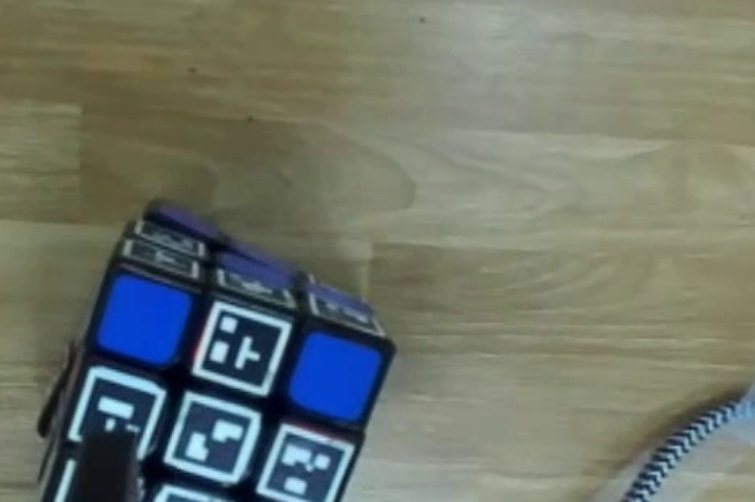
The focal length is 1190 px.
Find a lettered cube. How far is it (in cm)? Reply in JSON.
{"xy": [245, 431], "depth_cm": 22.7}
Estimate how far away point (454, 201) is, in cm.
27.6
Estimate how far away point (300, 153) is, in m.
0.270
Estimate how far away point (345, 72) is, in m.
0.266
